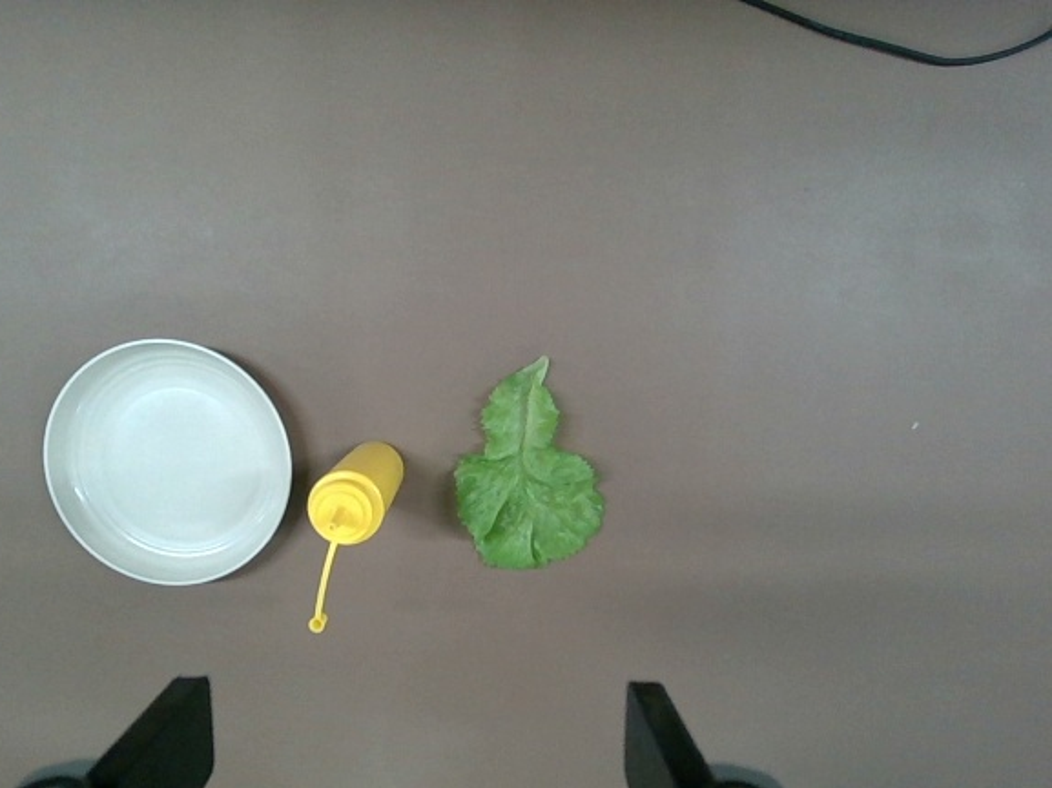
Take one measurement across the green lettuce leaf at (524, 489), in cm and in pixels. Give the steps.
Physical size ≈ 13.9 cm
Opposite edges: (489, 403), (554, 559)
Size in the image = √((554 - 489)² + (559 - 403)²) = 169 px
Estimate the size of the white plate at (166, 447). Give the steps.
Physical size ≈ 19.8 cm
Opposite edges: (77, 372), (257, 551)
Size in the image = √((257 - 77)² + (551 - 372)²) = 254 px
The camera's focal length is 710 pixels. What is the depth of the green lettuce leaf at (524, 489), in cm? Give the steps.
Distance = focal length · physical size / size in the image = 710 · 13.9 / 169 = 58.4 cm
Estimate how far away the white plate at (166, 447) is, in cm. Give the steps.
Distance = focal length · physical size / size in the image = 710 · 19.8 / 254 = 55.3 cm
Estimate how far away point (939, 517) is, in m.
0.575
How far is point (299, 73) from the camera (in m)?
0.533
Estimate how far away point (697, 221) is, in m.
0.544
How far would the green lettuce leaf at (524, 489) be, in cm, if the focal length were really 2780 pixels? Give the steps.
Distance = focal length · physical size / size in the image = 2780 · 13.9 / 169 = 228.7 cm
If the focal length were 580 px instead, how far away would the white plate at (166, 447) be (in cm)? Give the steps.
Distance = focal length · physical size / size in the image = 580 · 19.8 / 254 = 45.2 cm
